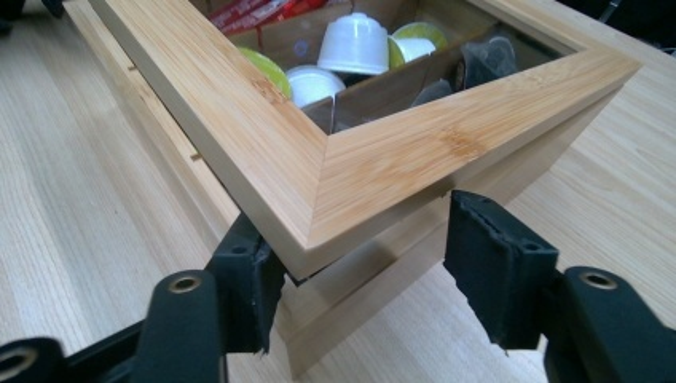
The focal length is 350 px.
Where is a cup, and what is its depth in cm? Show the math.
Position in the image: (353, 53)
Edges: (324, 40), (386, 45)
Size in pixels = sqrt((386 - 324)**2 + (45 - 40)**2) = 62 px
True size ~ 3.8 cm
Depth = focal length * true size / size in pixels = 350 * 3.8 / 62 = 21.5 cm
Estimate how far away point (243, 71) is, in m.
0.10
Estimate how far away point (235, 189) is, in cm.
8.3
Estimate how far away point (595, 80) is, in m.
0.16
